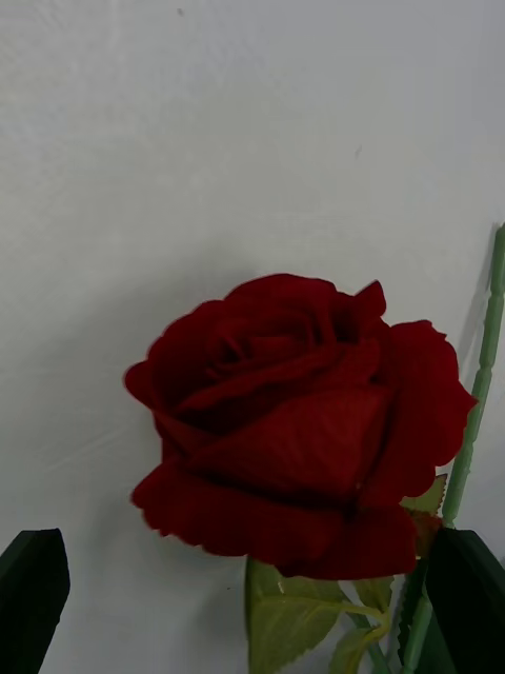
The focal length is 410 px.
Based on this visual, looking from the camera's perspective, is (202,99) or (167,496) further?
(202,99)

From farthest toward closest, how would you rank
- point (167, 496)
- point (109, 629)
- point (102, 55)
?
point (109, 629)
point (102, 55)
point (167, 496)

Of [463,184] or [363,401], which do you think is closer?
[363,401]

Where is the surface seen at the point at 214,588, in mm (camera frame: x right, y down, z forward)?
(-14, 97, 159)

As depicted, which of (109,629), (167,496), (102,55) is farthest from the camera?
(109,629)

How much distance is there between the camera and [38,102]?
12.5 cm

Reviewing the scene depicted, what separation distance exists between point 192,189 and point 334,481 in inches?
4.07

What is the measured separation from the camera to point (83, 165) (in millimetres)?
130

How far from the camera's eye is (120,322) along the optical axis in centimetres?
13.9

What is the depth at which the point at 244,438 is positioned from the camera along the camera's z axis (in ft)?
0.276

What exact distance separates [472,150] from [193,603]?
0.700ft

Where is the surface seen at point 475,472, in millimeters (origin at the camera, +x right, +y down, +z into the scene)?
(103, 62, 188)

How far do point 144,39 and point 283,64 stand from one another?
0.047 meters

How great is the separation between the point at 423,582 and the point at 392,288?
0.128 meters

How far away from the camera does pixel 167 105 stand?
0.135m

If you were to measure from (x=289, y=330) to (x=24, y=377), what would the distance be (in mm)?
89

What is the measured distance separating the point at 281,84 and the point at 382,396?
0.116 meters

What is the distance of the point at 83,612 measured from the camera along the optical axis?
14.6cm

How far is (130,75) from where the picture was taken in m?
0.131

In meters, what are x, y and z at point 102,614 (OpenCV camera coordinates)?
(-0.053, 0.100, 0.148)

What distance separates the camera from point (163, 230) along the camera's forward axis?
13.9 cm

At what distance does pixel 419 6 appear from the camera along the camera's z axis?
15.6 cm
